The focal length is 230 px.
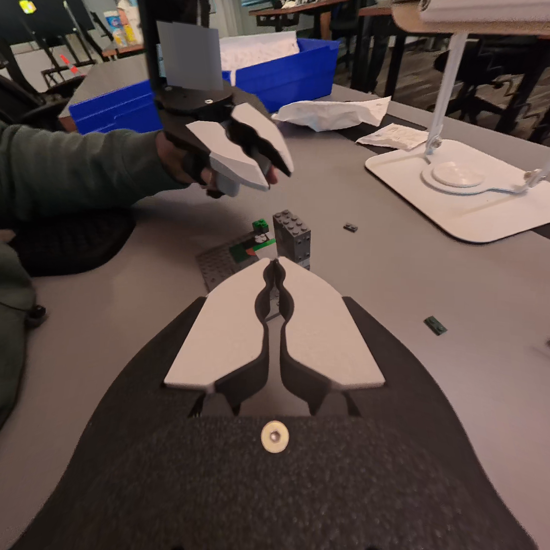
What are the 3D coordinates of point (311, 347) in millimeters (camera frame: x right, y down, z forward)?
(12, 23, 74)

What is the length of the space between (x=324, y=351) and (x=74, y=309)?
310 mm

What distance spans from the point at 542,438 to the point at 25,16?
6.349m

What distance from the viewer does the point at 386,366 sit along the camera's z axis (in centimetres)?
6.8

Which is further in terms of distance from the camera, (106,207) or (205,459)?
(106,207)

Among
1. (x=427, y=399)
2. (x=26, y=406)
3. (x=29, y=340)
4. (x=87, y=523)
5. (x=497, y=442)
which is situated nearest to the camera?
(x=87, y=523)

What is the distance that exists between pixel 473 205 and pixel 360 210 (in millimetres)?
131

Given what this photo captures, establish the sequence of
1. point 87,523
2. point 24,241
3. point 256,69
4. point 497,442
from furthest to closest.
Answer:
point 256,69 > point 24,241 > point 497,442 > point 87,523

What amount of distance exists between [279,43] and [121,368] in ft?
2.911

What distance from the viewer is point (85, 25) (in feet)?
12.792

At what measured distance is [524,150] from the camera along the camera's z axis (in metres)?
0.352

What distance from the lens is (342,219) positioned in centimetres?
30.4

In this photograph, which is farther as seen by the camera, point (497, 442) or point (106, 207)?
point (106, 207)

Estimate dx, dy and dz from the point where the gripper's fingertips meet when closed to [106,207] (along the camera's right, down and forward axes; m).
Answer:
(-0.255, -0.094, 0.205)

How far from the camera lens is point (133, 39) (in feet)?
7.193

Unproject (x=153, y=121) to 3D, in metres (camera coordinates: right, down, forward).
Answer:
(-0.227, -0.286, 0.430)

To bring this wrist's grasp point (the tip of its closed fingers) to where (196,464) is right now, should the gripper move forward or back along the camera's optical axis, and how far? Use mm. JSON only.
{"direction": "back", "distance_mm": 99}

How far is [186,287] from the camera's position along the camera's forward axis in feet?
0.864

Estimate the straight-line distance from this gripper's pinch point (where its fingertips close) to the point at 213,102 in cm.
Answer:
17.8

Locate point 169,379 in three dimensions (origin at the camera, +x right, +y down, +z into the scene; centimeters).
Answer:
(-3.0, 2.9, 6.5)

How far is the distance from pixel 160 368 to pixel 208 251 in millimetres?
240

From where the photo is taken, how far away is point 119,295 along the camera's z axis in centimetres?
26.9

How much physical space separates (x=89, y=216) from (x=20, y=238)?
0.096m

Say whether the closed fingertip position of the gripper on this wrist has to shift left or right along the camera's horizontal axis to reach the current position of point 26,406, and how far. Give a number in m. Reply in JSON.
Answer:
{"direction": "left", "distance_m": 0.216}

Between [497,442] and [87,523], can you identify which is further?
[497,442]

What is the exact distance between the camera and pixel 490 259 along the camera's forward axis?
0.236 meters

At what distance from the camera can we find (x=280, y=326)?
0.715 ft
